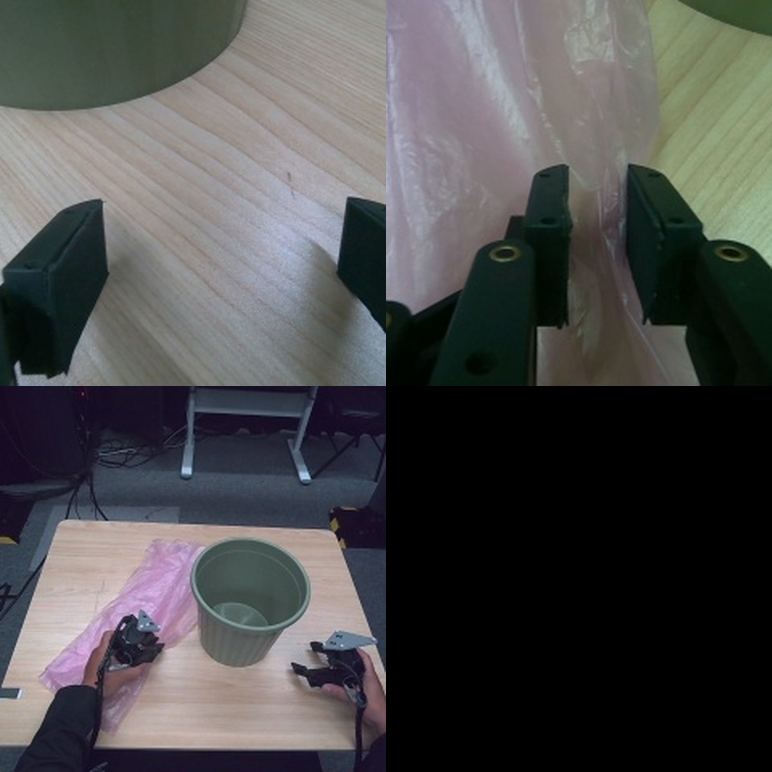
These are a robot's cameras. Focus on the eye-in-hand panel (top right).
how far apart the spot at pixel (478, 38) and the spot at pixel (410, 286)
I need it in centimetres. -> 8.2 cm
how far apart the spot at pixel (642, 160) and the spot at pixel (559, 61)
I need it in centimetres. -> 4.3 cm
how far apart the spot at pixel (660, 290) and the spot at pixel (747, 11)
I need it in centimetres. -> 10.8 cm
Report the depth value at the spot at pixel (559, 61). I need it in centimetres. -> 11.8 cm
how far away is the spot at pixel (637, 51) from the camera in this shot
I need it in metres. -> 0.122 m
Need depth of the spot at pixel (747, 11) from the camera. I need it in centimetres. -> 13.1 cm
